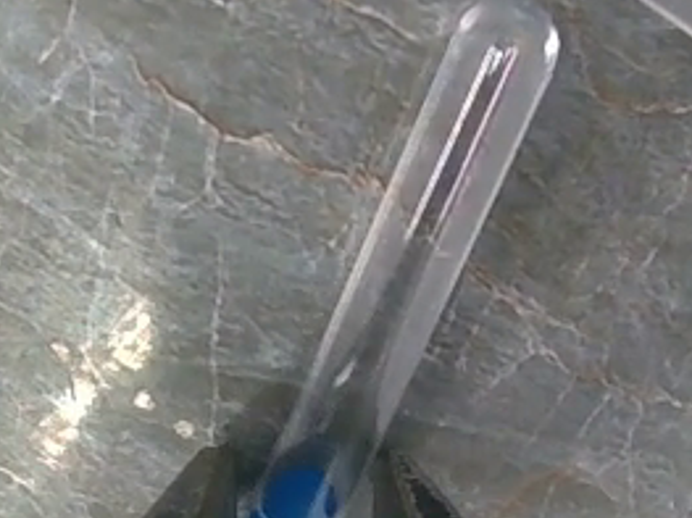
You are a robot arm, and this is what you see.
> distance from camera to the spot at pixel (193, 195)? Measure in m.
Roughly 0.133m.
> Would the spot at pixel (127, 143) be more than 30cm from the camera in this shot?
No
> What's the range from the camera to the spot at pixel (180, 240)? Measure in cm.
Its depth is about 13.5cm.
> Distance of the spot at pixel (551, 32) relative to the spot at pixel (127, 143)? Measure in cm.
Somewhere around 5.4cm.
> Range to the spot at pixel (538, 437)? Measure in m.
Somewhere near 0.149m.
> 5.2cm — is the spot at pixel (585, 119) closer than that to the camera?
No
